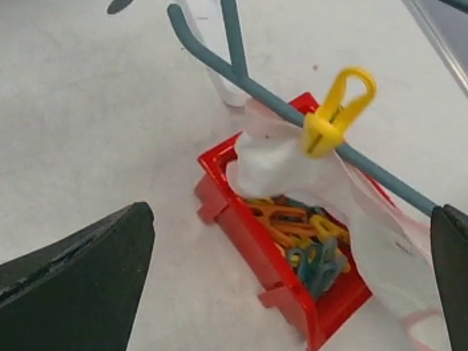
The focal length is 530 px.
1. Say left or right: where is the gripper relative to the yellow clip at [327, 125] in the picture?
Left
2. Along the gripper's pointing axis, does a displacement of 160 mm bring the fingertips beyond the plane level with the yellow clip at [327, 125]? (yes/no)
Yes
